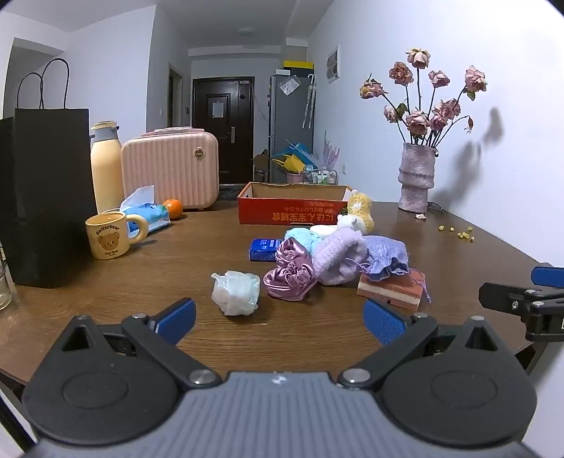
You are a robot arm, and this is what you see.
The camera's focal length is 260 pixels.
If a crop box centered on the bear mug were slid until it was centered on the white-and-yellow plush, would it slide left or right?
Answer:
Right
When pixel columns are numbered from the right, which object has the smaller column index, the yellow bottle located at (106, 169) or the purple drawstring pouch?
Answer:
The purple drawstring pouch
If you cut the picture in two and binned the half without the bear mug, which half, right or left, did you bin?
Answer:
Right
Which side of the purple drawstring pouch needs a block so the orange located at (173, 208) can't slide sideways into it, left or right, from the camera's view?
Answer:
Left
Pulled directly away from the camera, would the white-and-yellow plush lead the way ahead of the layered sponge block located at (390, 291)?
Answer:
Yes
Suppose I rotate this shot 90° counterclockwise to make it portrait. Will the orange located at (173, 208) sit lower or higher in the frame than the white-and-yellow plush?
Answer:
Lower
